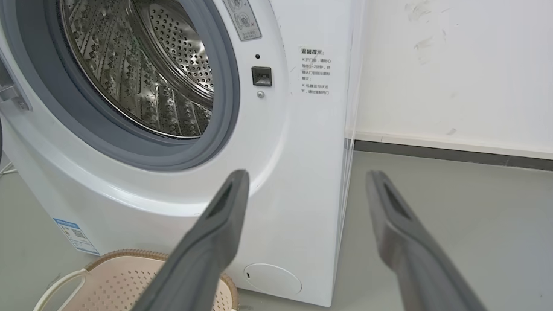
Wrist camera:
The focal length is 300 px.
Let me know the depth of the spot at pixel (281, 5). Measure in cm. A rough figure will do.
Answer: 28 centimeters
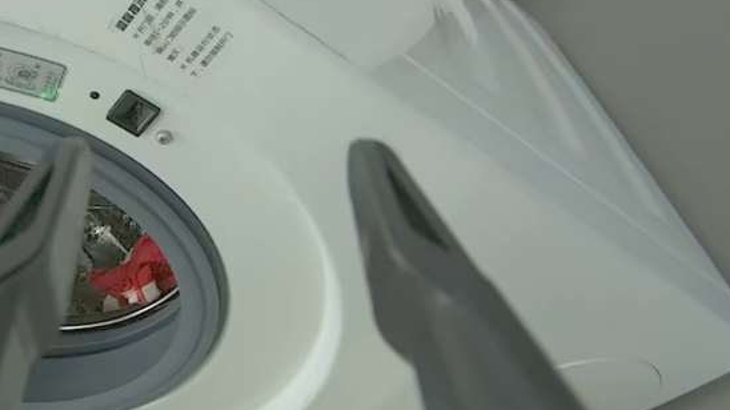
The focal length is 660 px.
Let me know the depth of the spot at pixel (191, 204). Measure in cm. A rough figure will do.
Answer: 39 centimeters
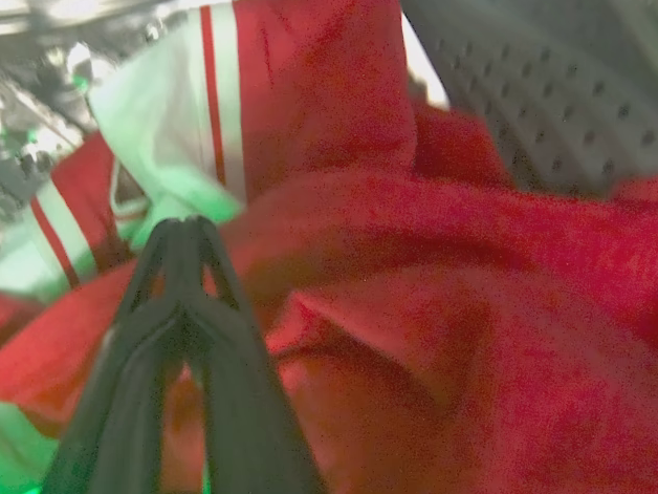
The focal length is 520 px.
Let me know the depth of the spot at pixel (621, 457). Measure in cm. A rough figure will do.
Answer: 9 centimeters
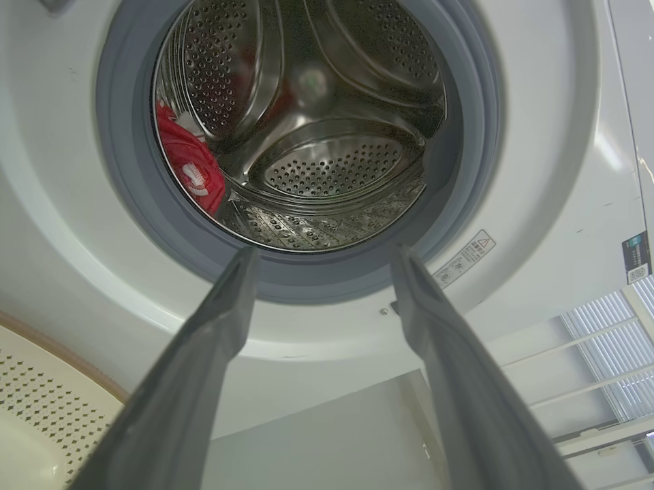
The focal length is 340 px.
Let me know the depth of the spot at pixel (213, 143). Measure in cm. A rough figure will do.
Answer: 68 centimeters
